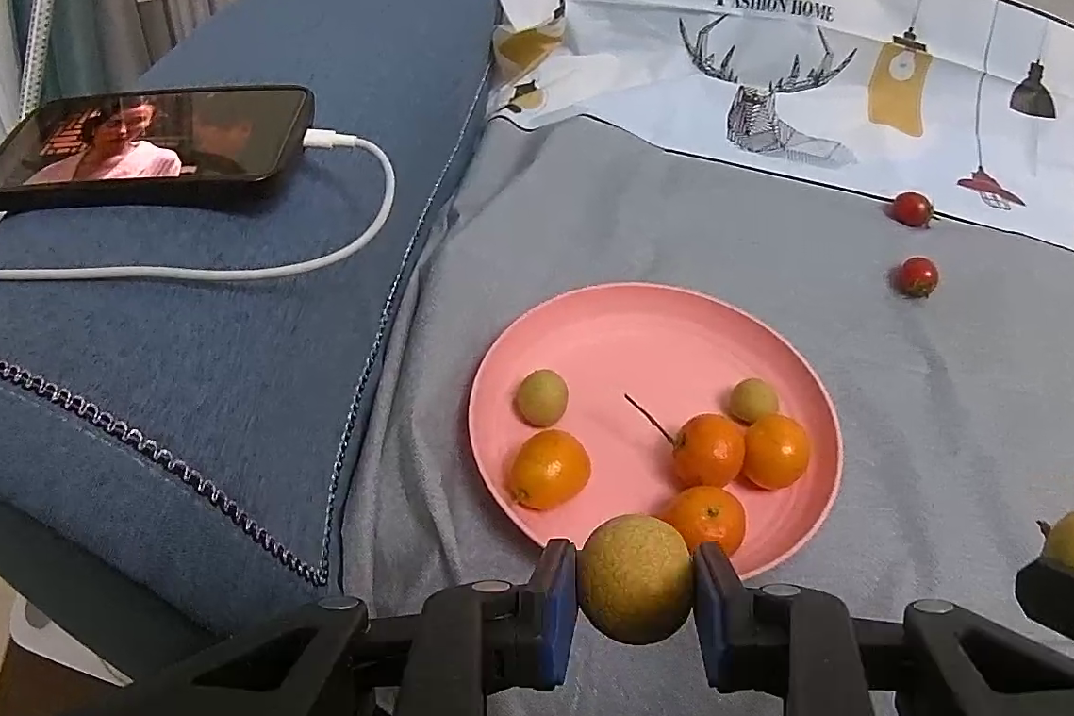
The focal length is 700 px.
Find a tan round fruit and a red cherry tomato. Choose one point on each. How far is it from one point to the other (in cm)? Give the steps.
Tan round fruit: pixel (634, 558), depth ≈ 13.2 cm
Red cherry tomato: pixel (917, 277), depth ≈ 49.9 cm
Offset across the image ≈ 24.1 cm
Depth offset = 49.9 - 13.2 = 36.7 cm
Straight-line distance = sqrt(offset across the image^2 + depth offset^2) = sqrt(24.1^2 + 36.7^2) = 43.9 cm
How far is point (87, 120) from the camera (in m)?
0.233
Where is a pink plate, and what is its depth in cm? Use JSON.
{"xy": [669, 346], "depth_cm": 42.0}
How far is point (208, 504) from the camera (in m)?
0.196
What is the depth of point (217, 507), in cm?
20.0
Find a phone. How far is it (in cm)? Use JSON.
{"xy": [156, 146], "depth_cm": 23.1}
